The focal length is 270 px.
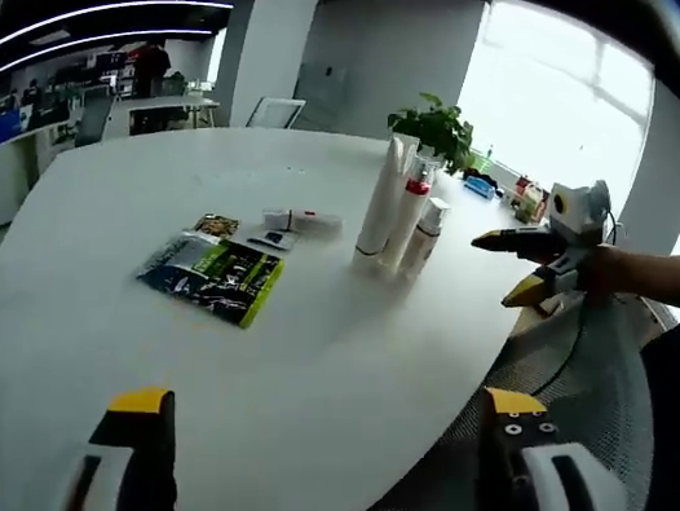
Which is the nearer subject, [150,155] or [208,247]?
[208,247]

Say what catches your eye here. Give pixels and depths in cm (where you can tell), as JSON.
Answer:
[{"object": "potted green plant", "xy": [436, 127], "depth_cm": 91.3}, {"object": "red band", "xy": [418, 186]}]

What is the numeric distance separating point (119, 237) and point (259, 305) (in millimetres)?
241

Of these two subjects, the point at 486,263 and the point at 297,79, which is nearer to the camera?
the point at 486,263

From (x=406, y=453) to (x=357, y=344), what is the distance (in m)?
0.121

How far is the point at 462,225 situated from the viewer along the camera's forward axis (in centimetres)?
66.8

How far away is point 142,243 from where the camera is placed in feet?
0.972

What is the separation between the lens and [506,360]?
318mm

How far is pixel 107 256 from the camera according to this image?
0.256 m

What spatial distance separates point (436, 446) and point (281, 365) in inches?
6.45

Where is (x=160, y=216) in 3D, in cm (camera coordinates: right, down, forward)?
(-27.9, -6.5, 35.8)

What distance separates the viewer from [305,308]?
0.289 meters

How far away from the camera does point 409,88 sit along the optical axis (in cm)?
240.4

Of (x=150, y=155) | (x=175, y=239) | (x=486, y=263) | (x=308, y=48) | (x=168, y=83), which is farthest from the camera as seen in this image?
(x=308, y=48)

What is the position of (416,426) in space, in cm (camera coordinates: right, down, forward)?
(7.1, 15.0, 20.1)

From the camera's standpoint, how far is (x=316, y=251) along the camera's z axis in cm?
38.4

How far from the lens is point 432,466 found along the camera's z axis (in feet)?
0.569

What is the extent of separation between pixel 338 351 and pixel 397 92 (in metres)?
2.975
